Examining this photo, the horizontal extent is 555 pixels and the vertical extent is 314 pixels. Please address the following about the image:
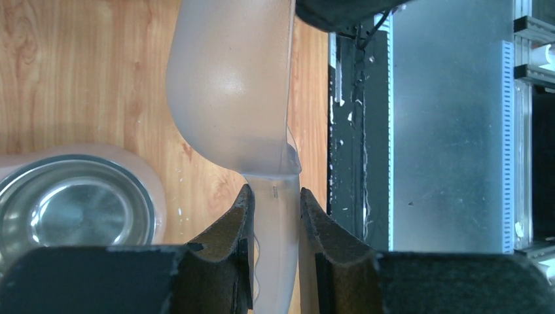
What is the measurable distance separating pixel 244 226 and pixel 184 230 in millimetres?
280

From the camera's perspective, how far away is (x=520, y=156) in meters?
0.667

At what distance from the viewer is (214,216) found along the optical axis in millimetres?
361

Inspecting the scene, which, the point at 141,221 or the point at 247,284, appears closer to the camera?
the point at 247,284

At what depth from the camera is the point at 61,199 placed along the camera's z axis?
279mm

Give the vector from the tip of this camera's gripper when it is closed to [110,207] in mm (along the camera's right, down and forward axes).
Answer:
(-181, 33, 149)

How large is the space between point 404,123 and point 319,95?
0.592 ft

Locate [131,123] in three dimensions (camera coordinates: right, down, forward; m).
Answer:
(-0.173, -0.041, 0.322)

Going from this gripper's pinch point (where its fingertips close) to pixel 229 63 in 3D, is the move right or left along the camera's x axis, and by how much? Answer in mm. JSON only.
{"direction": "left", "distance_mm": 21}

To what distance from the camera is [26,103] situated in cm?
28.1

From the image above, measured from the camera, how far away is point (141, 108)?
32.6cm

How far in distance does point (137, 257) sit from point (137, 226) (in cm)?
30.1

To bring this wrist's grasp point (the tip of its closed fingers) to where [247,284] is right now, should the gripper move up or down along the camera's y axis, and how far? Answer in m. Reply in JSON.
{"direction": "down", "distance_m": 0.022}

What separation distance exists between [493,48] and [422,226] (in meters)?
0.439

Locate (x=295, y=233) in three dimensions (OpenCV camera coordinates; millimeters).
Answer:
(6, 36, 140)

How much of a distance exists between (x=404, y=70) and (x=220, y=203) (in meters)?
0.390

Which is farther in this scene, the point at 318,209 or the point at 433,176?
the point at 433,176

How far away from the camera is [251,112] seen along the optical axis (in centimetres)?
12.3

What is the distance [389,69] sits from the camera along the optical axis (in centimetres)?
48.6

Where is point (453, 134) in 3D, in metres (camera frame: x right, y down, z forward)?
(0.340, -0.050, 0.559)

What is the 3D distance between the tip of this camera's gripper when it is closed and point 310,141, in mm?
279

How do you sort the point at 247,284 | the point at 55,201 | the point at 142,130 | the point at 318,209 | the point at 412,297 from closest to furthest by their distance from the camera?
1. the point at 412,297
2. the point at 247,284
3. the point at 318,209
4. the point at 55,201
5. the point at 142,130

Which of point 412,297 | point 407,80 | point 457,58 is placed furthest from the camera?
point 457,58

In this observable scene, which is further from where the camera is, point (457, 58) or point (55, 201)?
point (457, 58)

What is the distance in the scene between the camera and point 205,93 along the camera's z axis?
12.2cm

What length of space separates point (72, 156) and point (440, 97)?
1.930 feet

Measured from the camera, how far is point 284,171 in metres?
0.129
